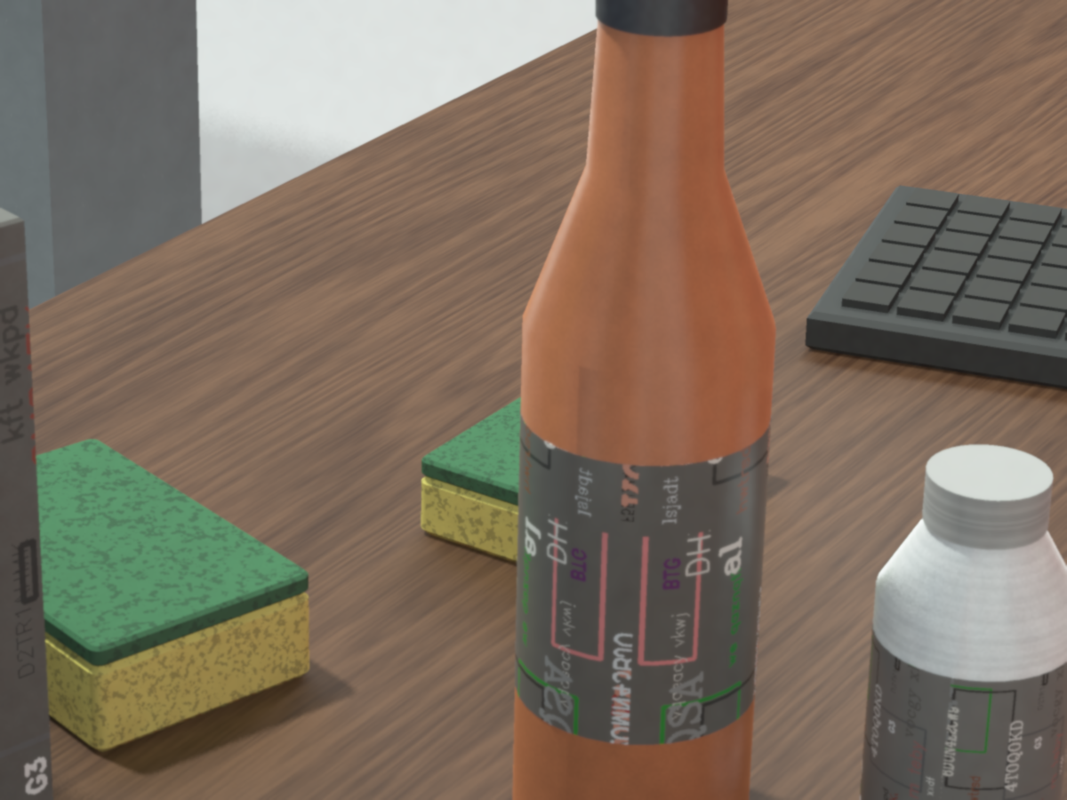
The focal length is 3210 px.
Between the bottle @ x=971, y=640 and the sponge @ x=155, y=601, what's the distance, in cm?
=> 22.4 cm.
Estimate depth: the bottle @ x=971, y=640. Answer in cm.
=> 75.5 cm.
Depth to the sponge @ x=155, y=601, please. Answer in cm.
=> 85.0 cm.
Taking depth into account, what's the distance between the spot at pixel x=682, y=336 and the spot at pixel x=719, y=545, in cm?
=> 5.6 cm.
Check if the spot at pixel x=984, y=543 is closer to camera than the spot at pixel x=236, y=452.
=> Yes.
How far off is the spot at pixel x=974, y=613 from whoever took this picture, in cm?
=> 75.5 cm.
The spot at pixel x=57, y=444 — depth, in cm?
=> 100.7 cm.
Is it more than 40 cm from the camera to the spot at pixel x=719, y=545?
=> Yes.
